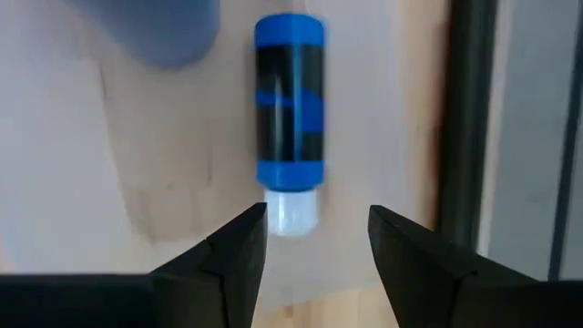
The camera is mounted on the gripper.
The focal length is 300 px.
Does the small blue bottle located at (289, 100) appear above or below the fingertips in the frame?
Above.
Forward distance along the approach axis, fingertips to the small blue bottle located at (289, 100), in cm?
3.3
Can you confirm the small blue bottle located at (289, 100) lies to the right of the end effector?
No.
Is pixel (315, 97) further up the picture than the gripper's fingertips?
Yes.
